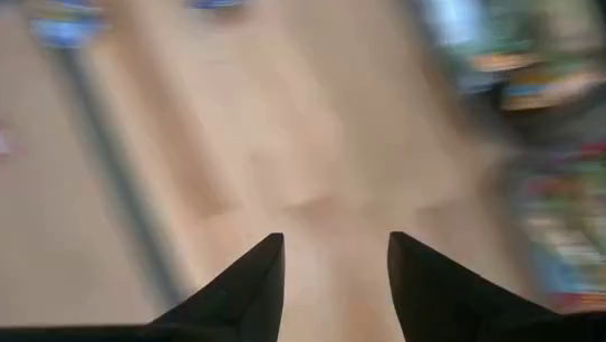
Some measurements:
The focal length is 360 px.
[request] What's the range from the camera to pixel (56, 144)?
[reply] Relative to the camera, pixel (56, 144) sits at a depth of 0.307 metres.
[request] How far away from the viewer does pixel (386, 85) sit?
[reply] The camera is separated from pixel (386, 85) by 0.285 metres.
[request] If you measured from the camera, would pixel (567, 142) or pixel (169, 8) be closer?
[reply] Between pixel (169, 8) and pixel (567, 142), the nearer to the camera turns out to be pixel (567, 142).
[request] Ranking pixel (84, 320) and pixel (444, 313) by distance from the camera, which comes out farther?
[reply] Of pixel (84, 320) and pixel (444, 313), the one with the larger depth is pixel (84, 320).
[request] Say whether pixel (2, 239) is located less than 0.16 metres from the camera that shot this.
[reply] No.
